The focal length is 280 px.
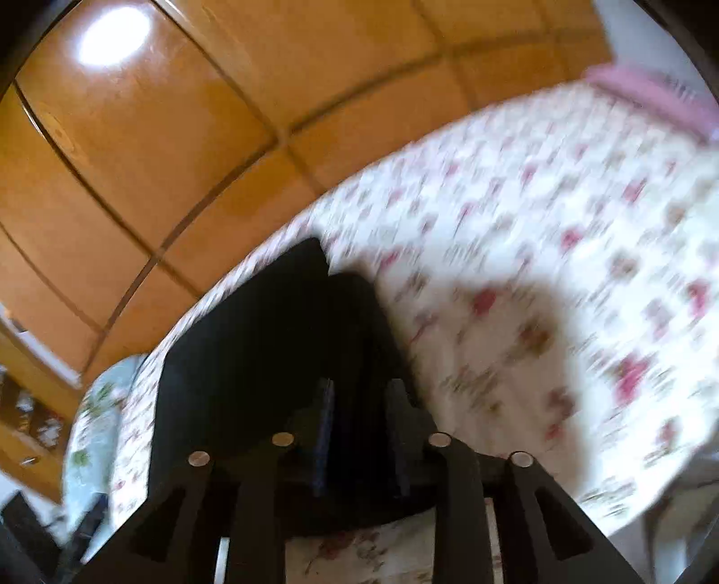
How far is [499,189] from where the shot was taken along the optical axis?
0.234 meters

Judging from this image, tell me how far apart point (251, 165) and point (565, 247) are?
0.499 metres

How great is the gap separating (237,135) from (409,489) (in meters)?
0.540

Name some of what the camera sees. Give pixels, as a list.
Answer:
- pale blue floral pillow (90,427)
- pants (270,342)

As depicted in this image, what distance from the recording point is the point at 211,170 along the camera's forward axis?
0.419 meters

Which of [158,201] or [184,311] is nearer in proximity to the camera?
[158,201]

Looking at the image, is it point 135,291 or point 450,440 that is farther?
point 135,291

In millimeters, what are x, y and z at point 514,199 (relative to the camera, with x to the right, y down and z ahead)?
(149, -107, 216)

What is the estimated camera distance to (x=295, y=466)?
7.0cm

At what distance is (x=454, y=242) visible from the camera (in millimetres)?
228

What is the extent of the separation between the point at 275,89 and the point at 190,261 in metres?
0.401

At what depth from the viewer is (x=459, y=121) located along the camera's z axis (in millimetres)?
392

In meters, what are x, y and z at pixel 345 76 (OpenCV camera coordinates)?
(-0.020, -0.411, 0.351)

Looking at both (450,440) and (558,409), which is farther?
(558,409)

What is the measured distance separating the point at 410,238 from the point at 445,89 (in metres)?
0.393

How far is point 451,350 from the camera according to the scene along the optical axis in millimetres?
171

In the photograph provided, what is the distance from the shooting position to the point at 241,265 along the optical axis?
50.4 centimetres

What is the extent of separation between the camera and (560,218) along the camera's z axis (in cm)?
17.3
